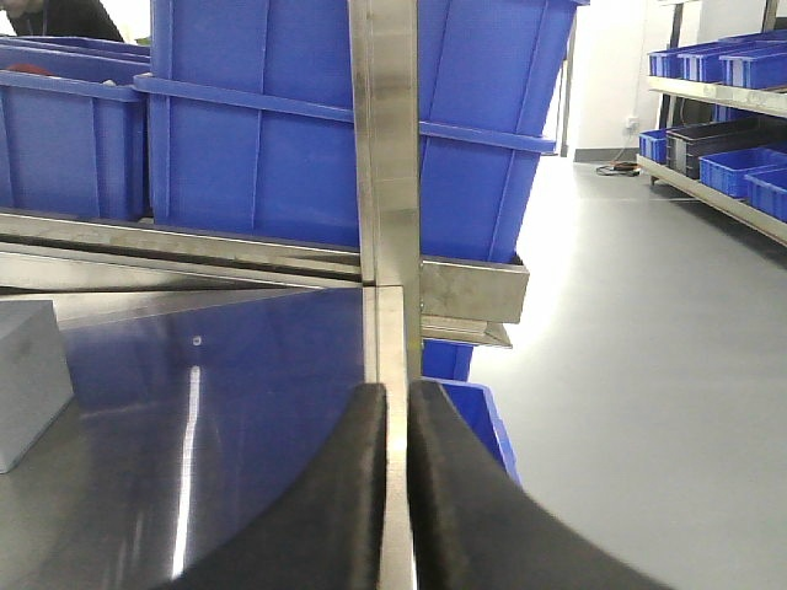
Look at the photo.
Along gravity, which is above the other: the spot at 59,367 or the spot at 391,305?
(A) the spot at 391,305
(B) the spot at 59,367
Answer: B
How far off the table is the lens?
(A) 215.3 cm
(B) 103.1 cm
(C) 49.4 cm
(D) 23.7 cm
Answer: D
